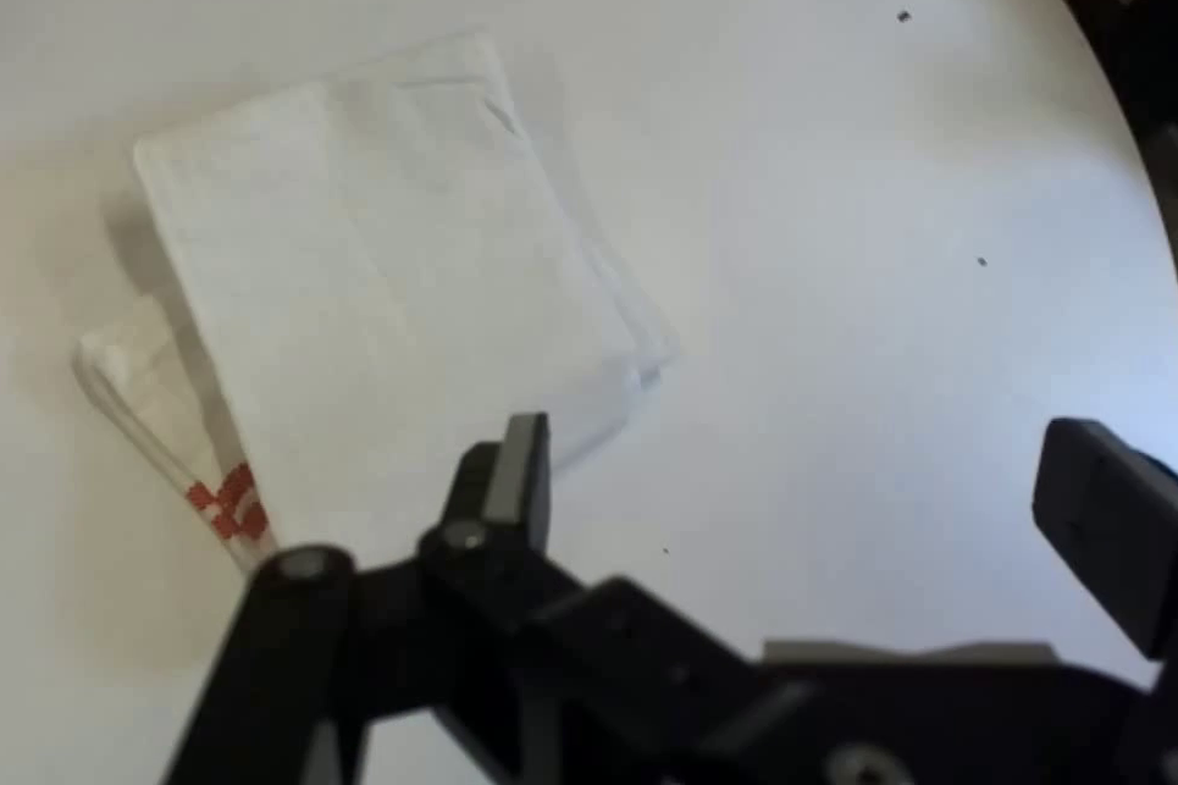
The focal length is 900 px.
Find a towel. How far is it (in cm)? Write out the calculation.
Position in the image: (402, 259)
Endpoints: (217, 369), (592, 218)
Span in the image = sqrt((592 - 217)^2 + (369 - 218)^2) = 404 px
Physical span ≈ 16.4 cm
Depth = focal length * physical span / span in the image = 900 * 16.4 / 404 = 36.5 cm
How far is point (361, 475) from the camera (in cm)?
33.3
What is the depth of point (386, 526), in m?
0.33
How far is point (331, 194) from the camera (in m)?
0.38
